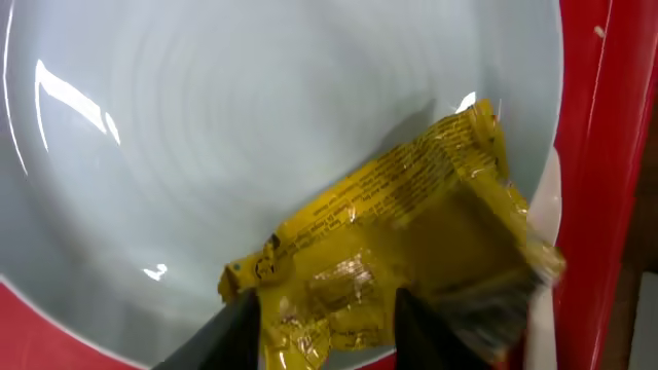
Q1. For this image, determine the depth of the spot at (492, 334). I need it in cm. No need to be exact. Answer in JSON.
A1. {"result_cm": 10}

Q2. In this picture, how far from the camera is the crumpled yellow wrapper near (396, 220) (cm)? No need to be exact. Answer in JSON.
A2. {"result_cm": 10}

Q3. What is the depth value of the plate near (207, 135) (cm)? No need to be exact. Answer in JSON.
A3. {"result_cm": 11}

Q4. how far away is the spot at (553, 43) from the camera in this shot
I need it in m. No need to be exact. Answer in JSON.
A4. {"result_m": 0.11}

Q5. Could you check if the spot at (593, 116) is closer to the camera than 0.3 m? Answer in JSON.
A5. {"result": true}

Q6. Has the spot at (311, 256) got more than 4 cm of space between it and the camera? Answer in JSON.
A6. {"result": true}

